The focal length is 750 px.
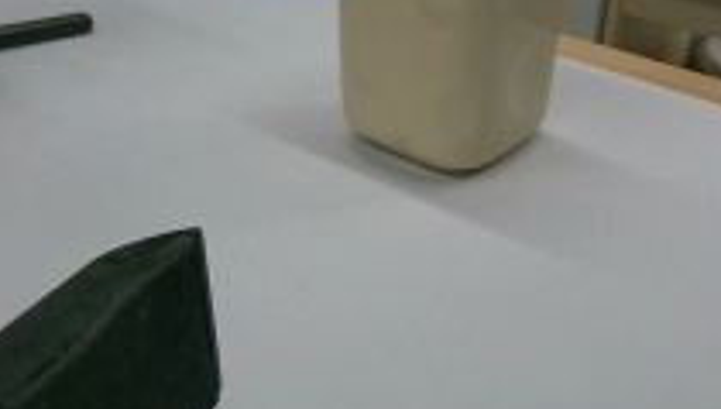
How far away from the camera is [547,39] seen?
323 millimetres

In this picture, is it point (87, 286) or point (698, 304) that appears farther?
point (698, 304)

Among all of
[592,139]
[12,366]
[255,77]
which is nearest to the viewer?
[12,366]

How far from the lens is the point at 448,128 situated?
0.313 m

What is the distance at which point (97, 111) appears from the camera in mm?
389

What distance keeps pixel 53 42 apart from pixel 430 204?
0.269m

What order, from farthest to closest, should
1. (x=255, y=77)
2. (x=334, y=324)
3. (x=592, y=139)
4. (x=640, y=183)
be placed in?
(x=255, y=77) → (x=592, y=139) → (x=640, y=183) → (x=334, y=324)

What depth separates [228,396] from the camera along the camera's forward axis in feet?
0.740

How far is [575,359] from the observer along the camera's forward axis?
232mm

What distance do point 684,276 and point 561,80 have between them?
18.6 centimetres

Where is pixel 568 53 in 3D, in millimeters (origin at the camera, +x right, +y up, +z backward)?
(141, 103, -492)

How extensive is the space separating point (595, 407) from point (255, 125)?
0.729 feet

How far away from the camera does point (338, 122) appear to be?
0.379 m

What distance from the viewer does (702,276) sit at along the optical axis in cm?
26.6

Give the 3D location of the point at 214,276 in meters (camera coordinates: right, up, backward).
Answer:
(-0.049, -0.025, -0.275)

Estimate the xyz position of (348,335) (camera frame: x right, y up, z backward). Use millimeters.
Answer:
(-3, -42, -246)

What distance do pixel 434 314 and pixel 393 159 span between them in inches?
4.29

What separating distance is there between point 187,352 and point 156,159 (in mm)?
268

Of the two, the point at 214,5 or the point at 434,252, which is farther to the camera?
the point at 214,5

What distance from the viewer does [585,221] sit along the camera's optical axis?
300 millimetres

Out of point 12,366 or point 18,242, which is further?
point 18,242

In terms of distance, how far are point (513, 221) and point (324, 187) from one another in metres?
0.082

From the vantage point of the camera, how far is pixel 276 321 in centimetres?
25.3
